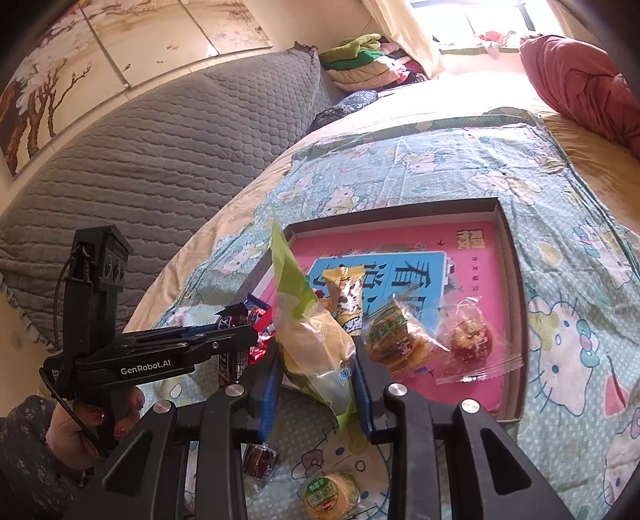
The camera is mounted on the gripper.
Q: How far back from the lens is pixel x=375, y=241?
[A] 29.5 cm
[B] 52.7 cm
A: A
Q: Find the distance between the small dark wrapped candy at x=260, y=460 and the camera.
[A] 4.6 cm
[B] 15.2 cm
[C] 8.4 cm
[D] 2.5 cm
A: B
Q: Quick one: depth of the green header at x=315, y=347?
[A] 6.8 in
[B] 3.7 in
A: B
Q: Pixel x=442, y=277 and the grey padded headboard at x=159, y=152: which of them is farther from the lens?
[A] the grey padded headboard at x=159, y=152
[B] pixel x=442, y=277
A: A
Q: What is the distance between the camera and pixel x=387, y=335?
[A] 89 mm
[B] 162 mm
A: B
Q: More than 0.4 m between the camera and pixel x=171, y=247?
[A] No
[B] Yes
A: B
